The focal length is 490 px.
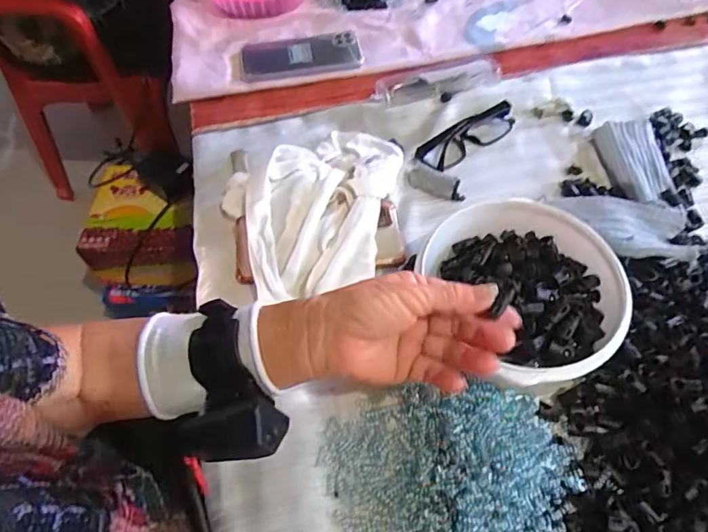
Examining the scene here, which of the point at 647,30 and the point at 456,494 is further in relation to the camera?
the point at 647,30

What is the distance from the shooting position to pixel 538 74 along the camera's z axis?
65.2cm

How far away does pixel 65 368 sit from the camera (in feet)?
1.025

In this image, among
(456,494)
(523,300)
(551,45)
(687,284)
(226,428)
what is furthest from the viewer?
(551,45)

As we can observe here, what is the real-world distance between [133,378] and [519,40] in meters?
0.677

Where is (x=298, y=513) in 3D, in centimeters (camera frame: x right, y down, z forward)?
(-4.1, 18.2, 36.1)

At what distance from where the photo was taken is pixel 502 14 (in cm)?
76.2

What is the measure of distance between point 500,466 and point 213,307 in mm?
233

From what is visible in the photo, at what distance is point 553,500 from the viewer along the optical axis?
0.352 m

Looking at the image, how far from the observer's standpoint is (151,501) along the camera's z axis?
39.2 cm

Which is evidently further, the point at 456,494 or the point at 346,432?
the point at 346,432

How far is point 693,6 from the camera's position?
0.738m

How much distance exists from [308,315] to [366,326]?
1.46 inches

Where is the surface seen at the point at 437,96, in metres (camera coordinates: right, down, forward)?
(0.104, -0.214, 0.617)

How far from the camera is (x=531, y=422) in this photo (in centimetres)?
38.0

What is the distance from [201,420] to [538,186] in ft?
1.388

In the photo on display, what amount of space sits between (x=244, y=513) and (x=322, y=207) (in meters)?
0.283

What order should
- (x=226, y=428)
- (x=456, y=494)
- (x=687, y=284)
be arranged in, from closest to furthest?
(x=226, y=428) → (x=456, y=494) → (x=687, y=284)

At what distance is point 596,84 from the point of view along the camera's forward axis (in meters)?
0.638

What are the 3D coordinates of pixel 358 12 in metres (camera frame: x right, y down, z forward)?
(0.007, -0.394, 0.764)

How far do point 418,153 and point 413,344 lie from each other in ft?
0.981

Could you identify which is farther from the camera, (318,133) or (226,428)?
(318,133)

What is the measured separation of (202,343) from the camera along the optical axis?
319 millimetres
